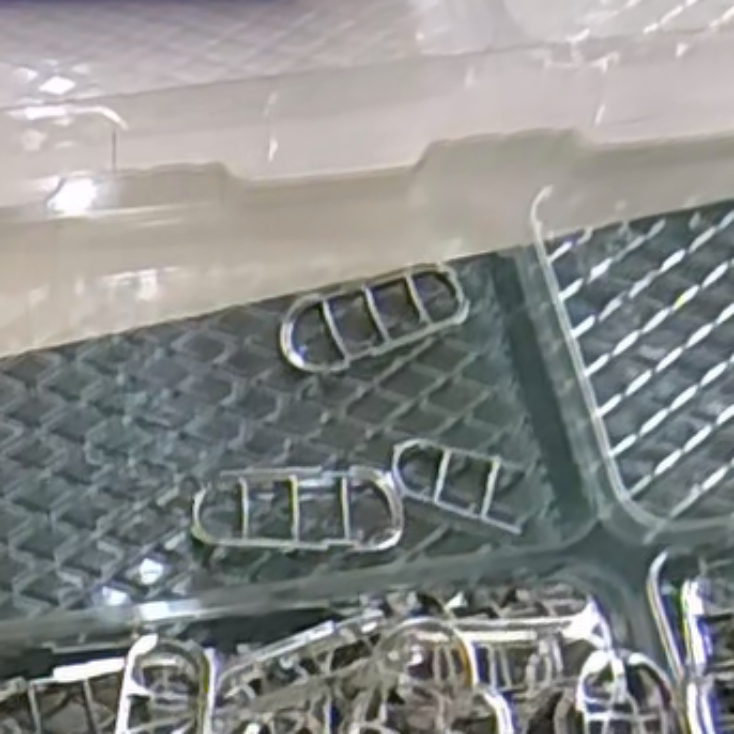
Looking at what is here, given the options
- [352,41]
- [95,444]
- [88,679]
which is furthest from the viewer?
[352,41]

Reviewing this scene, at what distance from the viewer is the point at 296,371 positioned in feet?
1.091

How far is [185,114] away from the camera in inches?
14.05

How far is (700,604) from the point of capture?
0.320 metres

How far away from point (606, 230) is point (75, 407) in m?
0.161

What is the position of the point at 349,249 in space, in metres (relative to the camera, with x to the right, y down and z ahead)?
(-0.005, -0.033, 0.354)

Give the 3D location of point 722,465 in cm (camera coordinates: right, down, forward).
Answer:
(9.3, 2.6, 34.7)

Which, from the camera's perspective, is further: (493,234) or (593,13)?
(593,13)

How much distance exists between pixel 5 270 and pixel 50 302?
0.050ft

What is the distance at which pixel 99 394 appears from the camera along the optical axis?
326mm

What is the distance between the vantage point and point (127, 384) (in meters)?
0.328

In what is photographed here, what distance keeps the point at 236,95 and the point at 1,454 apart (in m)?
0.121

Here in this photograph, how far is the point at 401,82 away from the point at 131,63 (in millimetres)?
83

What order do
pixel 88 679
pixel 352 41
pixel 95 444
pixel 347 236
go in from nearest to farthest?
pixel 88 679 < pixel 95 444 < pixel 347 236 < pixel 352 41

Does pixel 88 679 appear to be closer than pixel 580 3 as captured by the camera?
Yes

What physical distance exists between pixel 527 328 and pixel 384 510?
0.223 ft

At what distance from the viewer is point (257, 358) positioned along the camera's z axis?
13.18 inches

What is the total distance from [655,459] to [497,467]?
44mm

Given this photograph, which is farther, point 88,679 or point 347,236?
point 347,236

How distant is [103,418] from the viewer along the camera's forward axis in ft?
1.062

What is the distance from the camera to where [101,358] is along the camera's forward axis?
33.0cm

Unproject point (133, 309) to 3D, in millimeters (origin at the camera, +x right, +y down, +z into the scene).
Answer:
(-63, -16, 338)

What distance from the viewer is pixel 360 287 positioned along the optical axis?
1.117ft
